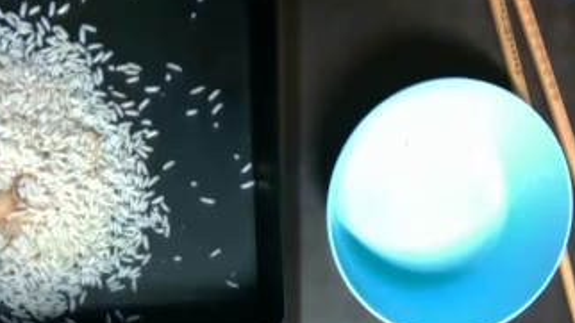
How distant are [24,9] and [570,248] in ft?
1.005

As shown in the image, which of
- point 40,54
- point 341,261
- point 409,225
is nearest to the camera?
point 341,261

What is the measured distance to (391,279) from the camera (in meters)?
0.293

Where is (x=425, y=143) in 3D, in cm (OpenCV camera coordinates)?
(7.3, -0.9, 29.8)

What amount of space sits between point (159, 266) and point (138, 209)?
0.098ft

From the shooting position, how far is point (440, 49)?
0.996 ft

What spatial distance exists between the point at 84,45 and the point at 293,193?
0.391 feet

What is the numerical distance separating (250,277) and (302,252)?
2.9 cm

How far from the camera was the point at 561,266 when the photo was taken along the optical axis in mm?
314

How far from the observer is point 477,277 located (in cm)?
29.2

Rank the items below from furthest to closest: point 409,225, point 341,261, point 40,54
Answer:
1. point 409,225
2. point 40,54
3. point 341,261

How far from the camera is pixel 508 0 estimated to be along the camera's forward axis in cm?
30.5

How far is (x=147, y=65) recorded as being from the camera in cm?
28.7

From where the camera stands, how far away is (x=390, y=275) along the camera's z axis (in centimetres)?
29.5

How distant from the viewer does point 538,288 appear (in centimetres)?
26.0

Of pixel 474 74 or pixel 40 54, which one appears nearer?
pixel 40 54

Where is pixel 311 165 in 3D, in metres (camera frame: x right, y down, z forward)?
(0.013, 0.002, 0.297)

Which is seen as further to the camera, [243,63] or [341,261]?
[243,63]

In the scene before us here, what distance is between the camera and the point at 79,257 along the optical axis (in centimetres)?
28.5

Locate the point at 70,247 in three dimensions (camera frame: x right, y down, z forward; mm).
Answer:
(-101, 41, 284)

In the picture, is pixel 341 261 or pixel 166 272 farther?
pixel 166 272

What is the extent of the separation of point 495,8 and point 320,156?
0.123 meters

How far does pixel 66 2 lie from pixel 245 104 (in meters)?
0.092
